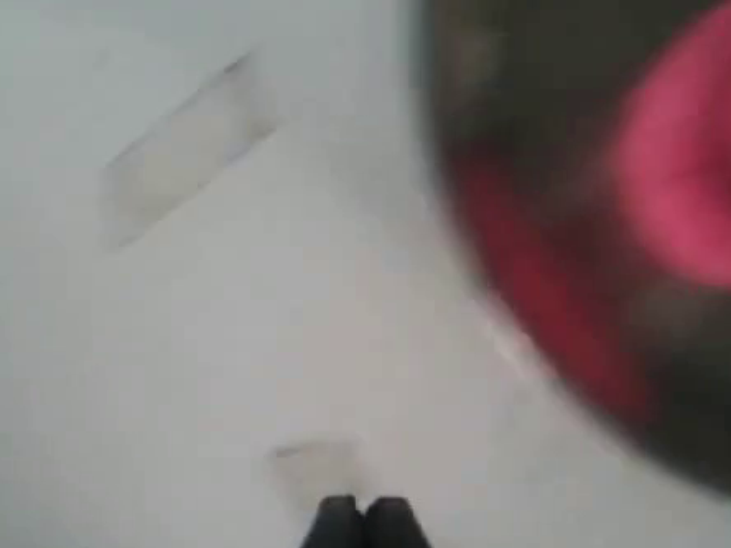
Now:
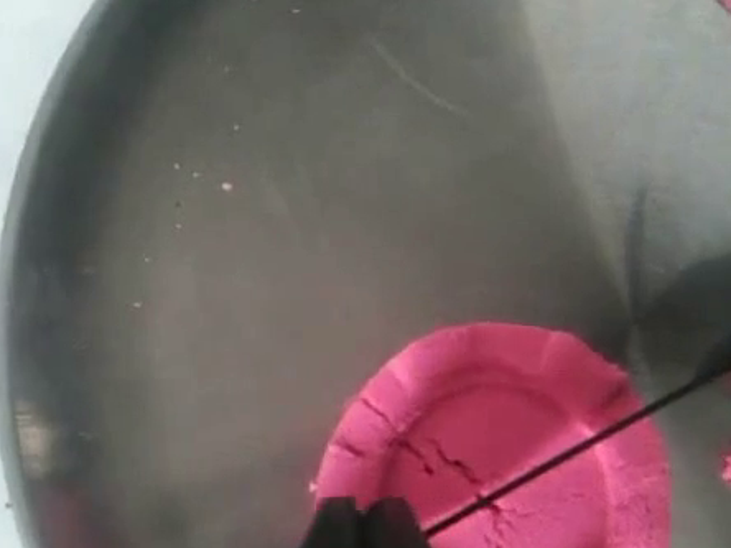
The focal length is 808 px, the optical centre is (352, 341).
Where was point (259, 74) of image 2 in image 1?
out of view
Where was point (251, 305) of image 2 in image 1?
out of view
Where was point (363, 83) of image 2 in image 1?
out of view
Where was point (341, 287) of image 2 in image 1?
out of view
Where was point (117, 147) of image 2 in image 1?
out of view
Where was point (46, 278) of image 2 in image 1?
out of view
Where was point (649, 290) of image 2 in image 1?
out of view
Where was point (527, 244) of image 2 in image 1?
out of view
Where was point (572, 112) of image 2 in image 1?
out of view
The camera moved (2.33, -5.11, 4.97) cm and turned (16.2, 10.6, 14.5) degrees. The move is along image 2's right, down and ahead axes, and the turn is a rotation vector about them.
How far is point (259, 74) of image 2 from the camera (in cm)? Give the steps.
Match in image 1: out of view, so can't triangulate
Depth ≈ 18.2 cm
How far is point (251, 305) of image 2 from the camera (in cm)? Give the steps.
Match in image 1: out of view, so can't triangulate
Depth ≈ 17.5 cm
